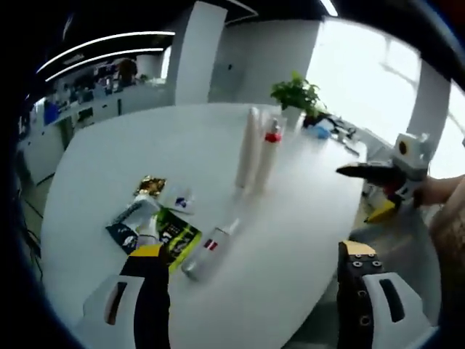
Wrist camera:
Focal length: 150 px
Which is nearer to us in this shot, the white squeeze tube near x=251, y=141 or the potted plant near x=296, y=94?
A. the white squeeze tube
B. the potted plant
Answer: A
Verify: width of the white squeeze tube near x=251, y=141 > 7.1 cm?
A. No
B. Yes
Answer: A
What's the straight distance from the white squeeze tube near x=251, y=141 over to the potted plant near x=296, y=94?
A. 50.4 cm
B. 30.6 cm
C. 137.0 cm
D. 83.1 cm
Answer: D
